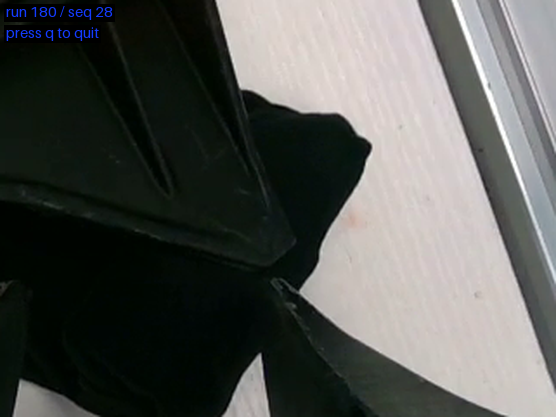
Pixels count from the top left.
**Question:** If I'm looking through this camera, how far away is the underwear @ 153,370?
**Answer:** 17.1 cm from the camera.

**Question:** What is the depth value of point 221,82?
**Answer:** About 13.5 cm from the camera.

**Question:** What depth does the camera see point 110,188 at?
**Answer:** It's 12.3 cm away.

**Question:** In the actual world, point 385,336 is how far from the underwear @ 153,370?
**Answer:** Approximately 7.5 cm.

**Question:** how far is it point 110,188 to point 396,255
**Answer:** That's roughly 11.5 cm.

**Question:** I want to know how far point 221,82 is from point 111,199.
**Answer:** Best guess: 3.3 cm.

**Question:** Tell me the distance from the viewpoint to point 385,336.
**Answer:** About 21.1 cm.

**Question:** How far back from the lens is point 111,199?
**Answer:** I'd say 12.4 cm.

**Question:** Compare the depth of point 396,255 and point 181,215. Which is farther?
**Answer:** My answer is point 396,255.

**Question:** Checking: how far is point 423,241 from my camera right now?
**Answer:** Its depth is about 21.9 cm.

